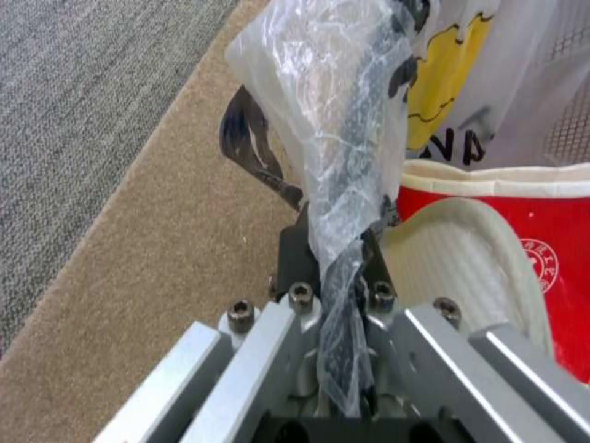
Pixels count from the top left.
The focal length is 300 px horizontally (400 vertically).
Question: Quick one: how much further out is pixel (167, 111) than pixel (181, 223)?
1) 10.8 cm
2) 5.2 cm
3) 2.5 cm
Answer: 2)

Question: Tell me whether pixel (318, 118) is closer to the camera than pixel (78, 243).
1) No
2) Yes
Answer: 2)

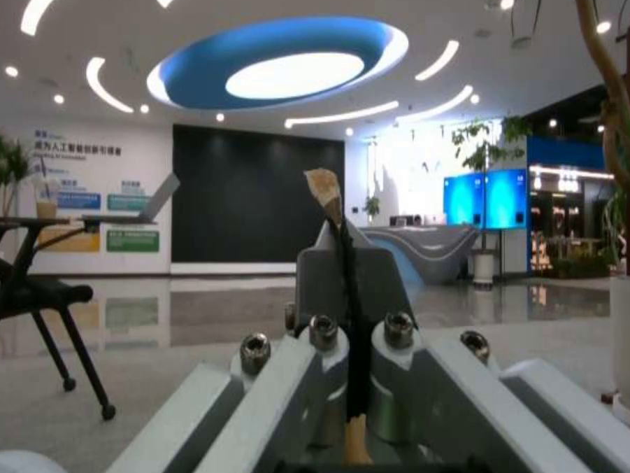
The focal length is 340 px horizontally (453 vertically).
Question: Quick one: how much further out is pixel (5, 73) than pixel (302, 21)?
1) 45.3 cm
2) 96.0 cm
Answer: 2)

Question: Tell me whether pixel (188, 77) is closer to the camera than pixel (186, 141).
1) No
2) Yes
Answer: 2)

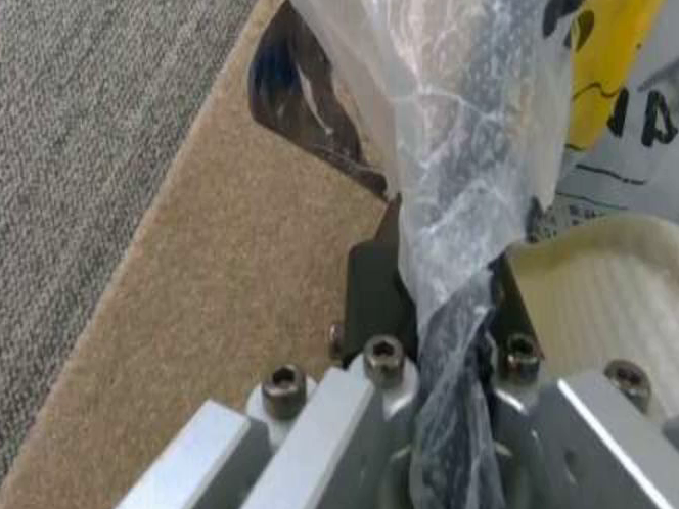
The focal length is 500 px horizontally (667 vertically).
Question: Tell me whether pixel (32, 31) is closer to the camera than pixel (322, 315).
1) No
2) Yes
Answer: 1)

